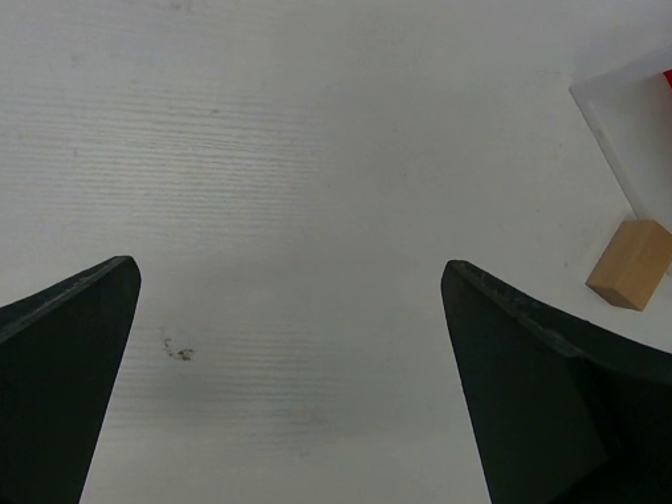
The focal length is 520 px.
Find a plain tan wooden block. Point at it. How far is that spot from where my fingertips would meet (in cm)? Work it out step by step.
Where the fingertips would meet: pixel (289, 270), depth ≈ 14.9 cm
Plain tan wooden block: pixel (634, 263), depth ≈ 30.1 cm
Ahead = object depth − fingertip depth = 30.1 − 14.9 = 15.2 cm
Right of the fingertips ≈ 19.6 cm
Down from the fingertips ≈ 1.4 cm
Total distance = √(ahead² + right² + down²) = √(15.2² + 19.6² + 1.4²) = 24.8 cm
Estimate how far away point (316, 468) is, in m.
0.283
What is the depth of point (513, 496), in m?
0.099
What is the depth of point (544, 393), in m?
0.087
